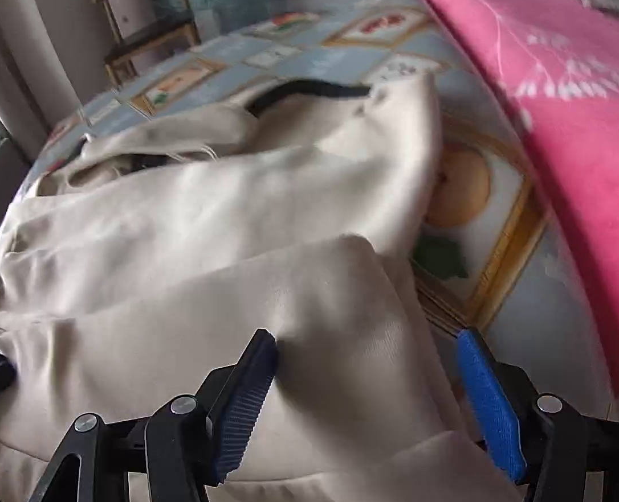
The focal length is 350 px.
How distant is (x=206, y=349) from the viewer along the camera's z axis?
13.6 centimetres

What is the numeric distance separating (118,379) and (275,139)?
204 mm

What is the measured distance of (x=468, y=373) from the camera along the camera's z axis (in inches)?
3.92

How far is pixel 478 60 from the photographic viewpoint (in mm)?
303

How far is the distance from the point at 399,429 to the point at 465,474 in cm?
2.9

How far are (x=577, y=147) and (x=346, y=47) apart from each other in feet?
0.966

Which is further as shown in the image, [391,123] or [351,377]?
[391,123]

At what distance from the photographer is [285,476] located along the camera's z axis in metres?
0.111

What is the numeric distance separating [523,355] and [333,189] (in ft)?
0.445

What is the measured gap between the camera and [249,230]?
19.7 cm

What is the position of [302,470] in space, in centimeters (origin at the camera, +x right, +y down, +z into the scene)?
(-0.6, 7.9, 10.9)

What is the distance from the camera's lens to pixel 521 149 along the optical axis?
0.670 ft

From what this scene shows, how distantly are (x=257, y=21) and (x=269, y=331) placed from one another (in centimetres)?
200.6

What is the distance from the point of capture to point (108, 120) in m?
0.444

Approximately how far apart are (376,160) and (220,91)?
10.66 inches

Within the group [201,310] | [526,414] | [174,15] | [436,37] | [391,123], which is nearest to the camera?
[526,414]

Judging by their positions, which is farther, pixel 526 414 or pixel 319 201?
pixel 319 201

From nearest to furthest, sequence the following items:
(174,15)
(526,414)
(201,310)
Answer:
1. (526,414)
2. (201,310)
3. (174,15)

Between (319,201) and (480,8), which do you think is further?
(480,8)

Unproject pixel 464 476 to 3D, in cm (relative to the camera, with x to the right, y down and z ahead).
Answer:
(4.9, 7.7, 9.2)

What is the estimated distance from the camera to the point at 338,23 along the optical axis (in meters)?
0.449

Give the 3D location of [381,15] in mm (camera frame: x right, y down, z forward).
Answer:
(90, -347, 419)

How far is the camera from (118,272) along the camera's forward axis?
210 millimetres
